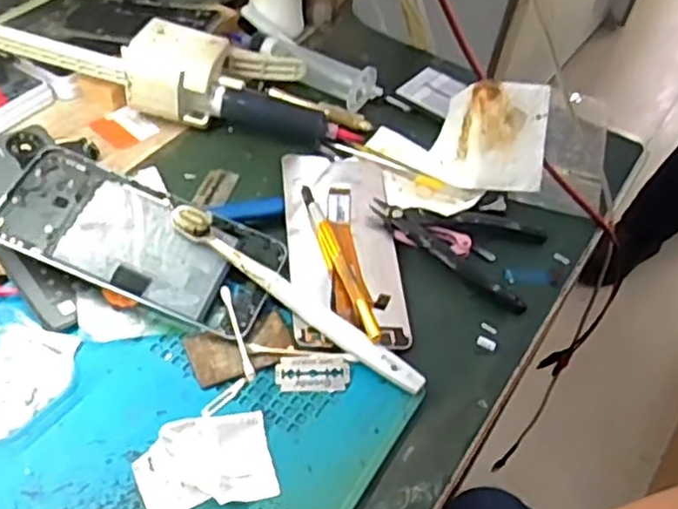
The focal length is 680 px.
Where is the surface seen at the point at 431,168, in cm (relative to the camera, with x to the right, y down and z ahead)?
(7.0, -6.2, 52.2)

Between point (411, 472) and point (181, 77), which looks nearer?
point (411, 472)

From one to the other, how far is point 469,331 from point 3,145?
33.8cm

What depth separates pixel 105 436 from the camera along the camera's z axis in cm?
35.7

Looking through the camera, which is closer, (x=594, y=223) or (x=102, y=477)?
(x=102, y=477)

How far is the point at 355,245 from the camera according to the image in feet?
1.506

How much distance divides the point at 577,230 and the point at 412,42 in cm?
25.5

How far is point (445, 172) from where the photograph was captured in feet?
1.684

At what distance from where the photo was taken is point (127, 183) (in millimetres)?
447

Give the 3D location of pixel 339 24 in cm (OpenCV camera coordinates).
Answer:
(0.1, -20.4, 64.8)

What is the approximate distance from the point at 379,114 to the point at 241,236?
7.52 inches

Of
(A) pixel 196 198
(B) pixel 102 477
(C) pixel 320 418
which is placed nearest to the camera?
(B) pixel 102 477

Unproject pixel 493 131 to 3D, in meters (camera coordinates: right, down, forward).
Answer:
(0.110, -0.085, 0.493)

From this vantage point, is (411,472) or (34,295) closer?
(411,472)

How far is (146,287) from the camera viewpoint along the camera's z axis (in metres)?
0.408

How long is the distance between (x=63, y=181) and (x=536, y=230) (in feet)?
1.046

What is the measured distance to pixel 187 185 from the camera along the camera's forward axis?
1.640ft

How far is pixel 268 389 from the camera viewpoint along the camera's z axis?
15.11 inches

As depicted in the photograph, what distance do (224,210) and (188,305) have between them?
3.50 inches

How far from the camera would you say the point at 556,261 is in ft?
1.559

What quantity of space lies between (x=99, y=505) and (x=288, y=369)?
0.407 feet

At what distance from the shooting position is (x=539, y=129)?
0.490 metres

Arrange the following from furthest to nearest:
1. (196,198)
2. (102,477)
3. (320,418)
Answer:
(196,198) > (320,418) > (102,477)
